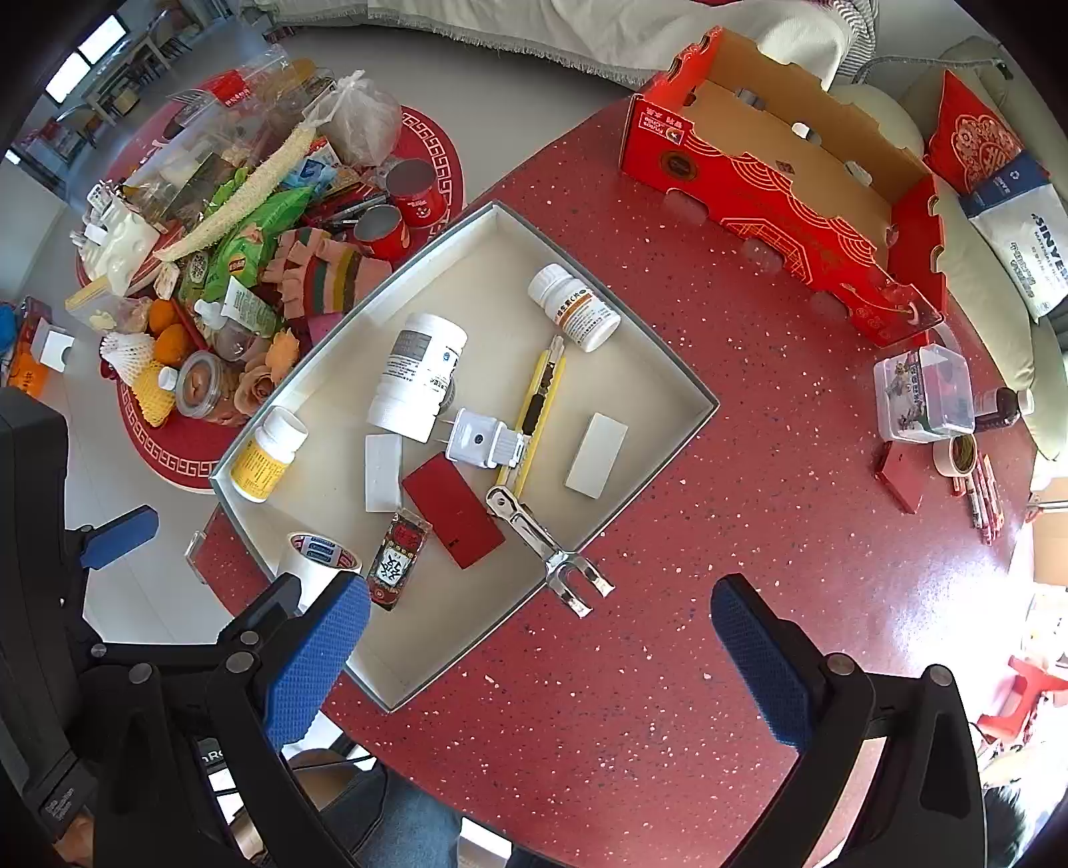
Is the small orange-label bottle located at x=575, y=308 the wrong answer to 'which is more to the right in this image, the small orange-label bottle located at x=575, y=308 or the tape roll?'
No
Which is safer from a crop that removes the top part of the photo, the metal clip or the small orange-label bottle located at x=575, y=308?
The metal clip
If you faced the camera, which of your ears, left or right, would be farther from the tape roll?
Left
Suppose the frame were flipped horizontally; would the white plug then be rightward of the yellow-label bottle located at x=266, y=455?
No
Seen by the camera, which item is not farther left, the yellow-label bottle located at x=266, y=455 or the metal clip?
The metal clip
